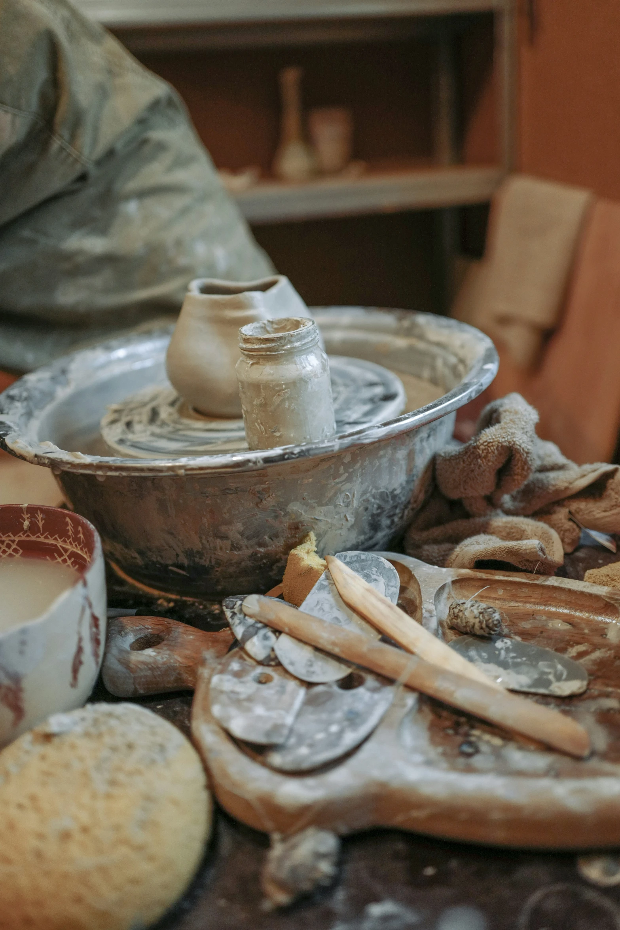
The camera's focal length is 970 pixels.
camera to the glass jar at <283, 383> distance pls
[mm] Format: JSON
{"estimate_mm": 677}
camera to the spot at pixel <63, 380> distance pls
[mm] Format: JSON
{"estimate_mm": 889}
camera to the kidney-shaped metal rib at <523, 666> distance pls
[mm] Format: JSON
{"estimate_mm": 595}
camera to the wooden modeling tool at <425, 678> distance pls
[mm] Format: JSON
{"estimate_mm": 570}
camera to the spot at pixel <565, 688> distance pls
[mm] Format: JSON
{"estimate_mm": 576}
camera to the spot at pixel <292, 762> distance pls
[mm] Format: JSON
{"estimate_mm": 536}
